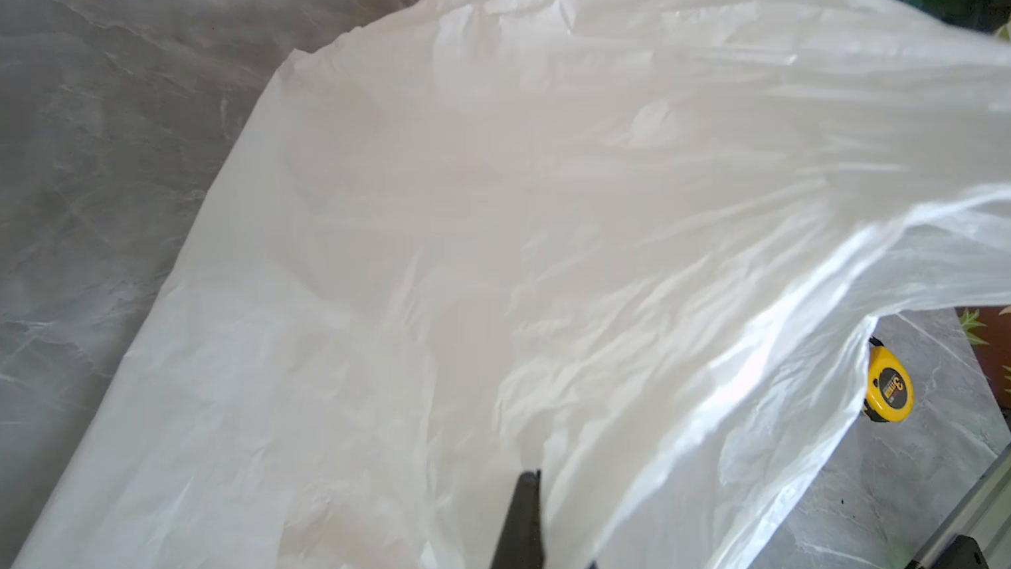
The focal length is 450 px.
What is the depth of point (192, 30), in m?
0.300
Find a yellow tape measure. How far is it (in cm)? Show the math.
Position in the image: (889, 395)
Edge pixels: (886, 421), (893, 354)
Span in the image = √((893 - 886)² + (421 - 354)²) = 67 px
Physical span ≈ 6.0 cm
Distance from the camera = focal length × physical span / span in the image = 450 × 6.0 / 67 = 40.3 cm
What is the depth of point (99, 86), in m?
0.274
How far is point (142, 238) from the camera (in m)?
0.264
